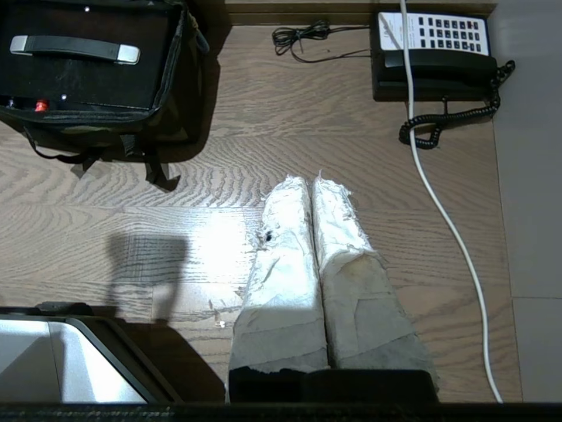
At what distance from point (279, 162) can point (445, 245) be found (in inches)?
12.76

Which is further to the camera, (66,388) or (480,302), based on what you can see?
(480,302)

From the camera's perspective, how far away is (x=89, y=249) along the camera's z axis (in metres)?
0.67

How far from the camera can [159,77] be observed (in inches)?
22.19

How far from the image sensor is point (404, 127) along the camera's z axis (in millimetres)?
683

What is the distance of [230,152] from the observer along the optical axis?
700mm

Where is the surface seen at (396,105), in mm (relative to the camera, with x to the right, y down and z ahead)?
(217, -196, 716)

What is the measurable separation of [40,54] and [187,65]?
0.713 ft

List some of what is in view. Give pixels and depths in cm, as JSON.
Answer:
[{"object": "case", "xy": [76, 82], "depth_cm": 56.4}]

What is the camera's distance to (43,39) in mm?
567

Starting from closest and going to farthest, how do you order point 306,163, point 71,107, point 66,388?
point 66,388
point 71,107
point 306,163

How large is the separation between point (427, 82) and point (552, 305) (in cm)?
40.3

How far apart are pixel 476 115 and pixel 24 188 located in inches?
32.61

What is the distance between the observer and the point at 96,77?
56.4 cm

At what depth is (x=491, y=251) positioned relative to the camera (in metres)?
0.66

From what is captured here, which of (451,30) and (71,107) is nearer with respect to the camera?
(71,107)

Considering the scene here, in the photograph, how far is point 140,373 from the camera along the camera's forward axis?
412 mm

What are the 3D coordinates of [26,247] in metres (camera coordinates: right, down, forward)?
(-0.451, 0.064, 0.668)
